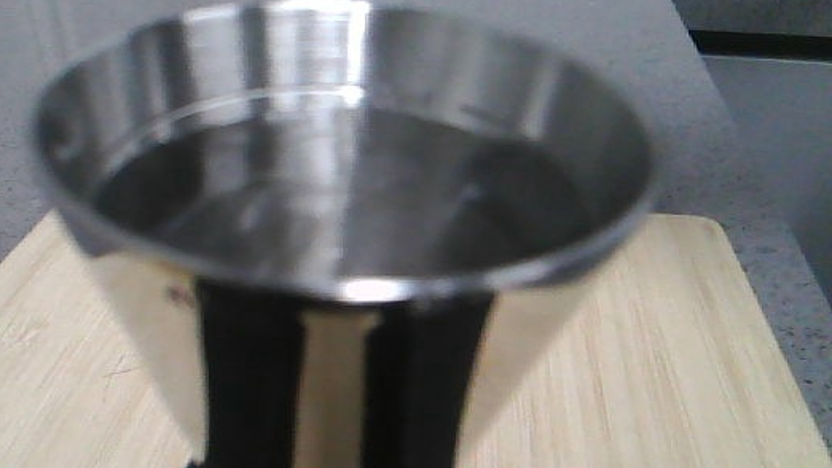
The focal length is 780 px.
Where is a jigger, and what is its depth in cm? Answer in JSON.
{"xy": [333, 206], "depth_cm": 9.8}
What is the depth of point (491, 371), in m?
0.064
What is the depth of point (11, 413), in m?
0.237
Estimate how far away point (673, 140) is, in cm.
43.3
